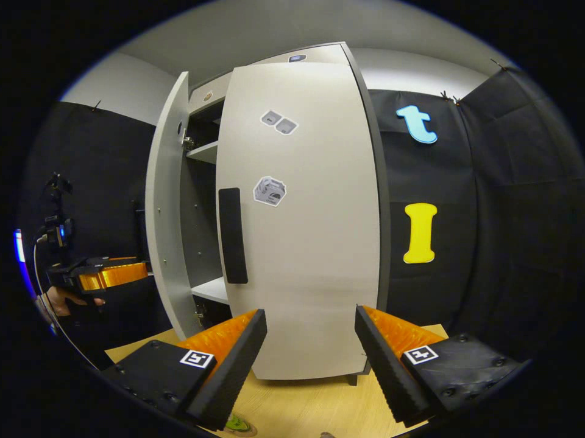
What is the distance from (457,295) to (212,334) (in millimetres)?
1205

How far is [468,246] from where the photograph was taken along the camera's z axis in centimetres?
69.4

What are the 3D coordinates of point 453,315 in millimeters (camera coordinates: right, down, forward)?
(929, 638, 704)

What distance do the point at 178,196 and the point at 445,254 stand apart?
45.14 inches

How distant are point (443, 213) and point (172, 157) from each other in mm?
1101

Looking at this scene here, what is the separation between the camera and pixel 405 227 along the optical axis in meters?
0.823

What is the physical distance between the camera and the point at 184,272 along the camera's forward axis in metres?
0.458

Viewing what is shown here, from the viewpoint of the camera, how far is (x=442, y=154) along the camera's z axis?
2.402ft

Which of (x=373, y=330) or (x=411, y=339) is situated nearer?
(x=411, y=339)

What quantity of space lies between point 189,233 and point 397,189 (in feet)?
2.887

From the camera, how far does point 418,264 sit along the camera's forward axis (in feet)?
2.625

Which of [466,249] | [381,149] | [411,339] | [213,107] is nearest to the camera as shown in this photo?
[411,339]

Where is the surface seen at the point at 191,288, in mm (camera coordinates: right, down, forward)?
(-300, 228, 486)

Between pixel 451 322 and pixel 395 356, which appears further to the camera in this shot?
pixel 451 322

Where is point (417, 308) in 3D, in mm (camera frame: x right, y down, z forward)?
(672, 553, 792)

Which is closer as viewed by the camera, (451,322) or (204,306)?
(204,306)

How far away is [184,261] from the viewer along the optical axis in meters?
0.478

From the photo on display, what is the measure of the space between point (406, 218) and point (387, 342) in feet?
2.934

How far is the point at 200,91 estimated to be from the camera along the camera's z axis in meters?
0.468

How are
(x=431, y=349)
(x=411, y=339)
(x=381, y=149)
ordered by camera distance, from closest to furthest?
(x=431, y=349), (x=411, y=339), (x=381, y=149)

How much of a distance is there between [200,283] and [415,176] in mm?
1027

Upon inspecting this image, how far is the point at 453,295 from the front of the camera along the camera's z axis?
71.7cm

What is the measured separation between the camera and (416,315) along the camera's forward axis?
0.791m
